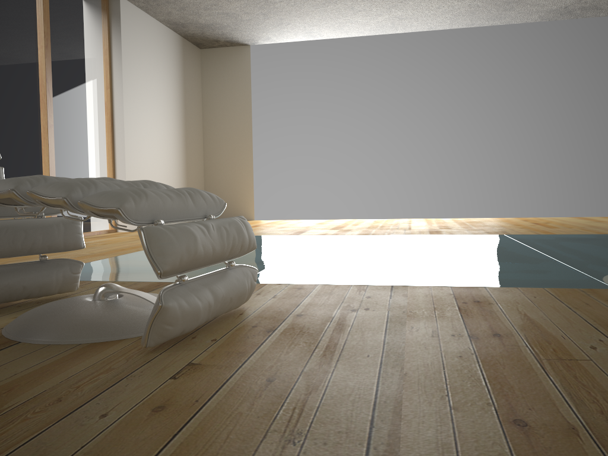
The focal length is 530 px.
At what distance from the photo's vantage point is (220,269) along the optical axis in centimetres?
158

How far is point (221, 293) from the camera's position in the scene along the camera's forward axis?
4.83ft

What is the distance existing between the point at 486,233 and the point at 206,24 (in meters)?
4.17

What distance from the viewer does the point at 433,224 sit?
18.7ft

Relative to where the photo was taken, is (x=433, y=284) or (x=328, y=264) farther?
(x=328, y=264)

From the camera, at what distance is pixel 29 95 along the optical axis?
4340 mm

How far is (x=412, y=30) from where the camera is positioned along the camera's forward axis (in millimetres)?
6828

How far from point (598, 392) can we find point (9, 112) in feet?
14.4

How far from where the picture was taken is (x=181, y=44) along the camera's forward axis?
6.89 m

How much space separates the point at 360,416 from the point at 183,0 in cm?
558

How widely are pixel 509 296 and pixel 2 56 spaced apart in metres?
4.06

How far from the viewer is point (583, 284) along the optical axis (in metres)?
2.01

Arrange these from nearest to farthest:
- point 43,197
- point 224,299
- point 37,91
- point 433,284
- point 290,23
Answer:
1. point 43,197
2. point 224,299
3. point 433,284
4. point 37,91
5. point 290,23

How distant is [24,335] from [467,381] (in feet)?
3.66

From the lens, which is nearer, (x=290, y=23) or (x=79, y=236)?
(x=79, y=236)

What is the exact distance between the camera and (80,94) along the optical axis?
197 inches

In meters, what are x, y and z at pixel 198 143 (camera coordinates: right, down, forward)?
(-1.48, -0.95, 7.36)

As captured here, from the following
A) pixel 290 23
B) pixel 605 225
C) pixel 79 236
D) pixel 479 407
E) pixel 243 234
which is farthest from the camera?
pixel 290 23

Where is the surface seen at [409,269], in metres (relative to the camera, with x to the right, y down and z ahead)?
(0.50, 0.27, 2.50)

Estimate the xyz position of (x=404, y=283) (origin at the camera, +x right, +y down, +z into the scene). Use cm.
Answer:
(40, 29, 211)

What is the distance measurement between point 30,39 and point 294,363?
430 cm

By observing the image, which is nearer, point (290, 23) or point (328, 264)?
point (328, 264)

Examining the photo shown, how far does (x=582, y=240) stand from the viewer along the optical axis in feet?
12.1
